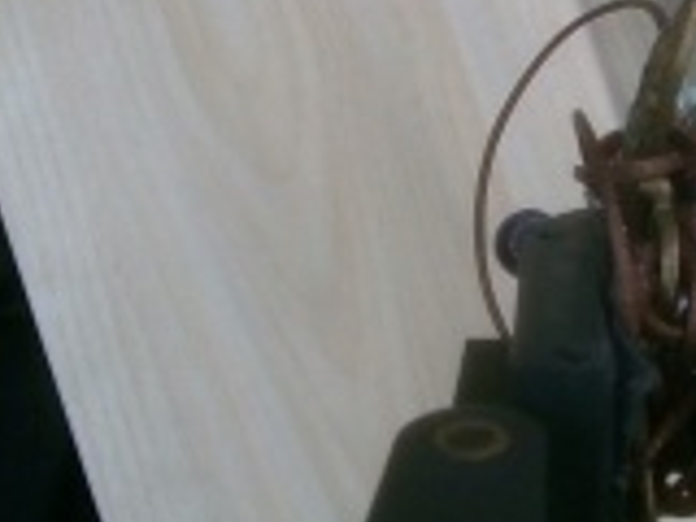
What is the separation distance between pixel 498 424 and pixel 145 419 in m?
0.166

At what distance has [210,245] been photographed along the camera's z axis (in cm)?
22.5

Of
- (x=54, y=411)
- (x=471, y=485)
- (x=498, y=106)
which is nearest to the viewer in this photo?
(x=471, y=485)

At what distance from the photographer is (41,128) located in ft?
0.765

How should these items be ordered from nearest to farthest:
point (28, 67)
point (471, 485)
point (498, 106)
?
point (471, 485) < point (498, 106) < point (28, 67)

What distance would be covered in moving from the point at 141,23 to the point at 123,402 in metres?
0.085

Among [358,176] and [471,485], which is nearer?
[471,485]

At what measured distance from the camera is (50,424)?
31.4 centimetres

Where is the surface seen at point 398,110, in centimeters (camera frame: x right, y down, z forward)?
(1.2, -3.4, 21.6)

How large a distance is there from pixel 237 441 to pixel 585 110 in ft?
0.352

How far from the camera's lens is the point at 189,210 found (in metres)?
0.226

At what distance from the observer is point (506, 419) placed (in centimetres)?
7.2

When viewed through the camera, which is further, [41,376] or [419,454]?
[41,376]

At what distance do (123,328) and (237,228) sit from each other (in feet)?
0.110

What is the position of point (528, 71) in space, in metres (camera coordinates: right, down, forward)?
(0.041, -0.043, 0.210)

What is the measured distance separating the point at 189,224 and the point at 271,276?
0.022m

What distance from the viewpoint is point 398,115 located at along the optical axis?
0.709 ft

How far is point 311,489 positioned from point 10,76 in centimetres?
11.5

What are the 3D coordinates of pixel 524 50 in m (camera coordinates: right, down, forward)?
(0.040, -0.048, 0.210)

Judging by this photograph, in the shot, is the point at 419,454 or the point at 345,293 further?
the point at 345,293

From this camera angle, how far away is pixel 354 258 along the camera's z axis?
218 millimetres

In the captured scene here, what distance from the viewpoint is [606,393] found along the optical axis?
74mm

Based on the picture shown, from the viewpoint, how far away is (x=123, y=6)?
23.0cm
